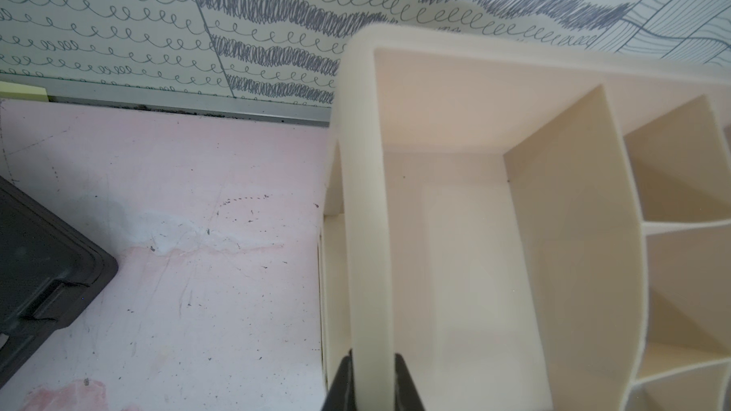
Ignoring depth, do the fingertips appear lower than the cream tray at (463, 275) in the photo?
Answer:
Yes.
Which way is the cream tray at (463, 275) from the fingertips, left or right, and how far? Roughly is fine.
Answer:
0.04 metres right.
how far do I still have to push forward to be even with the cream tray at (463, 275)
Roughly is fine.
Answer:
0.03 metres.
